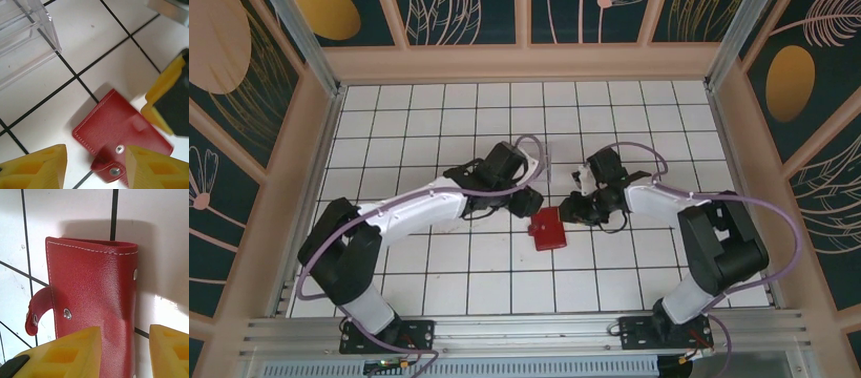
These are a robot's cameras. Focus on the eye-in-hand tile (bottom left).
offset to the card holder located at (x=93, y=288), gripper frame (inches; count right and down and forward as positive) = (-0.7, -0.4, 1.0)
